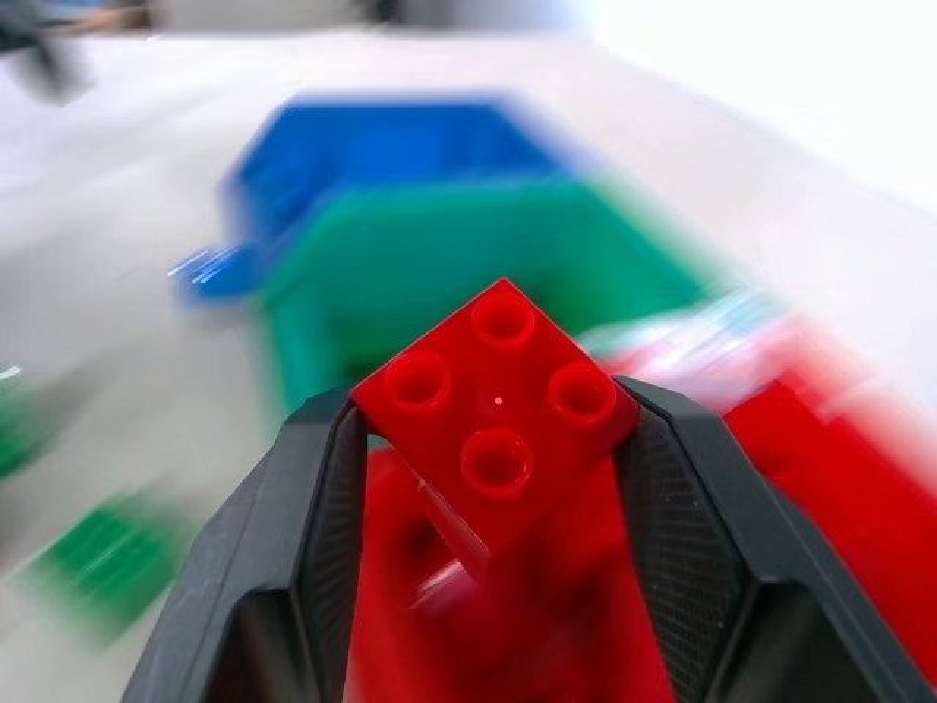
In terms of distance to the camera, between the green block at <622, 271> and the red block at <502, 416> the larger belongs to the green block.
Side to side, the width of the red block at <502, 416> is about 1.2 inches.
